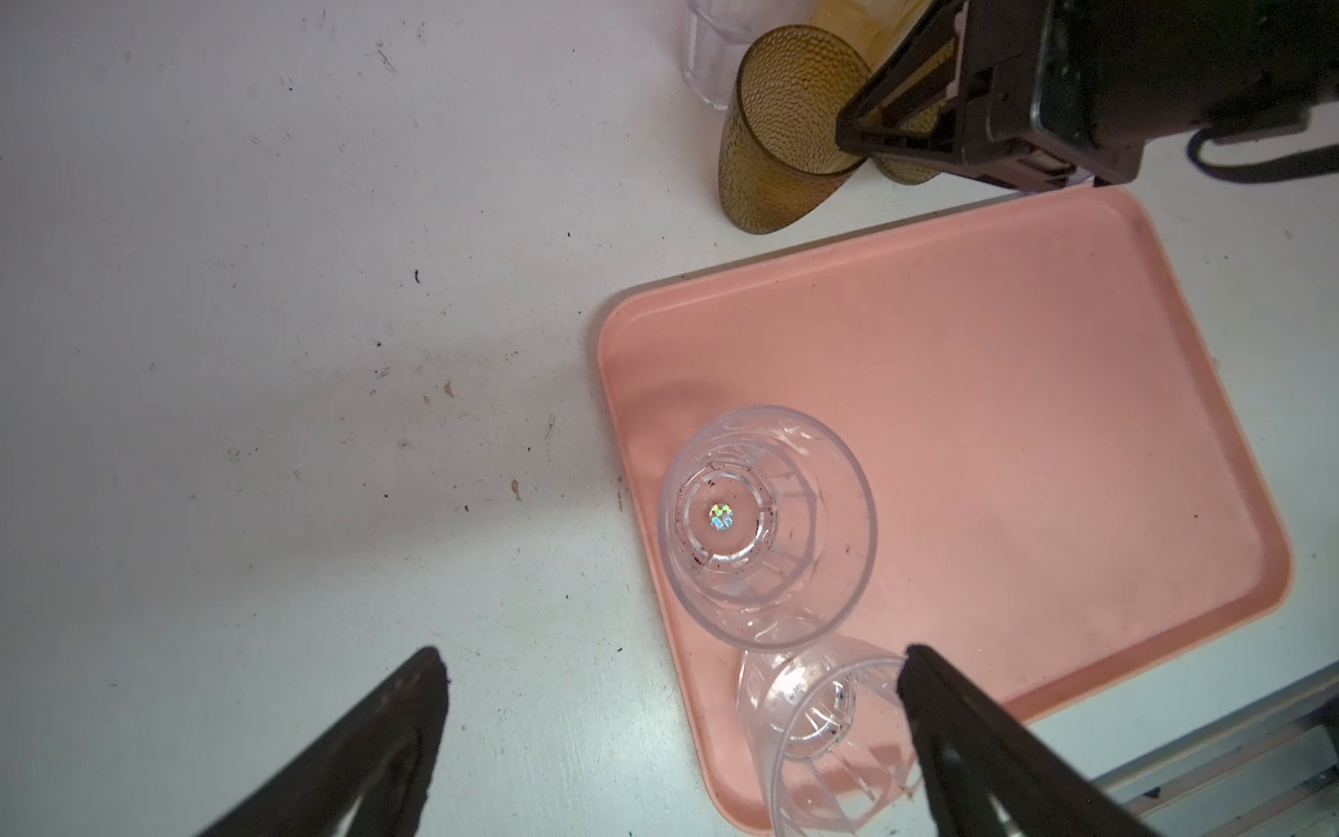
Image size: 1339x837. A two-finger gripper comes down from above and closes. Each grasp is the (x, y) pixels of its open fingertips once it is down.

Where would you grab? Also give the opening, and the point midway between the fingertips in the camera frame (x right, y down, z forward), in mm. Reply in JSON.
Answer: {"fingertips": [[701, 412], [706, 642]], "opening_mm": 90, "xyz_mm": [14, 45, 201]}

